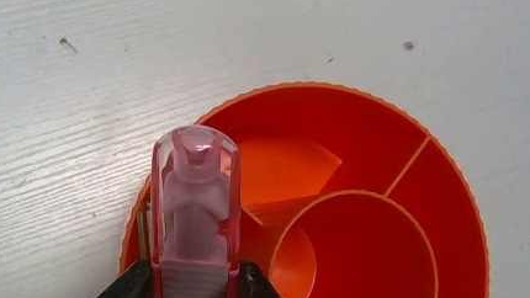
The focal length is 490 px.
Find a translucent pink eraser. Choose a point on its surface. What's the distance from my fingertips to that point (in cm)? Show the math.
Where the fingertips would meet: at (196, 272), depth ≈ 14.9 cm
Translucent pink eraser: at (194, 158), depth ≈ 14.1 cm
Ahead = object depth - fingertip depth = 14.1 - 14.9 = -0.8 cm
Right of the fingertips ≈ 0.0 cm
Down from the fingertips ≈ -3.4 cm
Distance = √(ahead² + right² + down²) = √((-0.8)² + 0.0² + (-3.4)²) = 3.5 cm
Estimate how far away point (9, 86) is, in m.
0.246
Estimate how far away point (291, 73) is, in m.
0.282
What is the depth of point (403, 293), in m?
0.181
